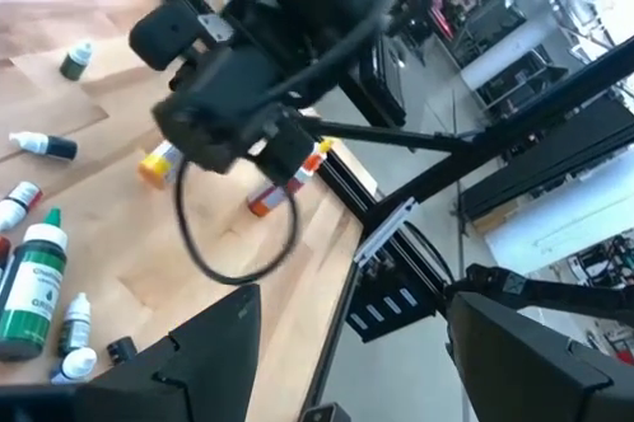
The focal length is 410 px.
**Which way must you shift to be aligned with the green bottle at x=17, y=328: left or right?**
left

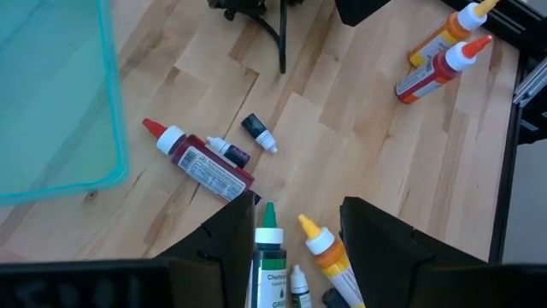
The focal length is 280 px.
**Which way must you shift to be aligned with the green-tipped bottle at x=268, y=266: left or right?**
left

